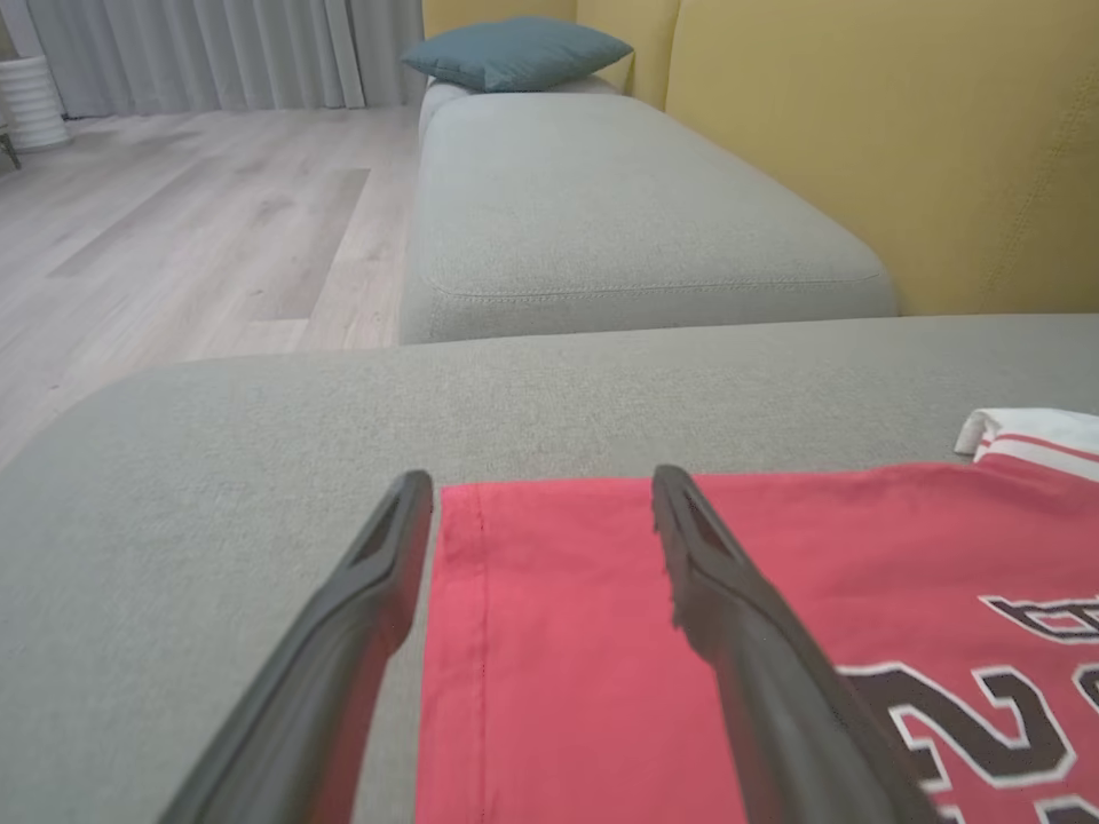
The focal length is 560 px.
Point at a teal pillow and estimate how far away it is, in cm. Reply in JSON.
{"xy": [511, 52], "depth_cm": 142.0}
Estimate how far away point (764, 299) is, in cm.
59.1
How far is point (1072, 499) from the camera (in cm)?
25.8
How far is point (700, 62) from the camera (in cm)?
119.2
